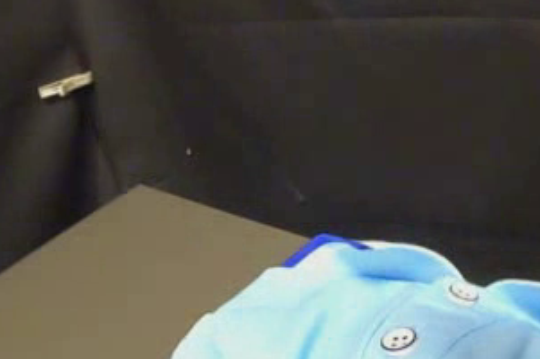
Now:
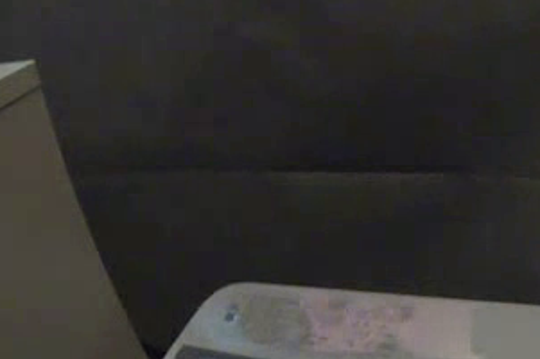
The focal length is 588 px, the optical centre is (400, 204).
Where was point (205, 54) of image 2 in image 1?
out of view
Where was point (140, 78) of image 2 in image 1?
[488, 154]
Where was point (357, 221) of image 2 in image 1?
out of view
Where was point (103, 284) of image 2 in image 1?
out of view
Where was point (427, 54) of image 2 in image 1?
out of view
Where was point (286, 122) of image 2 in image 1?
out of view
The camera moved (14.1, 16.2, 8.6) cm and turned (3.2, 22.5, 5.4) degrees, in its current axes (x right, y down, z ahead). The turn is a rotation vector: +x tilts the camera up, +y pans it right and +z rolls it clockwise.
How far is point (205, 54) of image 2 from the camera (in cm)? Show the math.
In image 1: out of view, so can't triangulate
Depth ≈ 68.5 cm
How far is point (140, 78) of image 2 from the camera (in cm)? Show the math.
In image 1: (488, 154)
Lens distortion: too large to triangulate
Depth ≈ 70.9 cm
